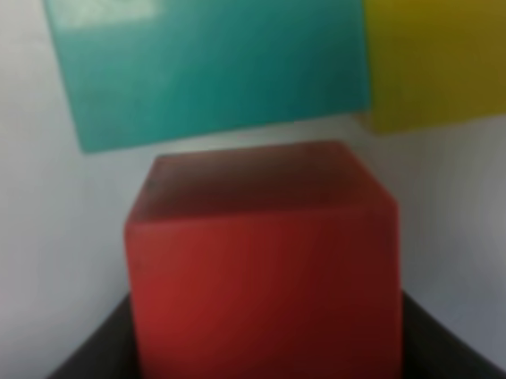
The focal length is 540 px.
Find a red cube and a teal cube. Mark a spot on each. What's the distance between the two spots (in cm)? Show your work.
Red cube: pixel (261, 249), depth ≈ 8.1 cm
Teal cube: pixel (180, 43), depth ≈ 8.9 cm
Difference across the image ≈ 3.5 cm
Depth difference = 8.9 - 8.1 = 0.8 cm
Straight-line distance = √(difference across the image² + depth difference²) = √(3.5² + 0.8²) = 3.6 cm
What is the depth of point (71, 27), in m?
0.086
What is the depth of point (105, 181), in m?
0.102
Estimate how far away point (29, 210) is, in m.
0.100
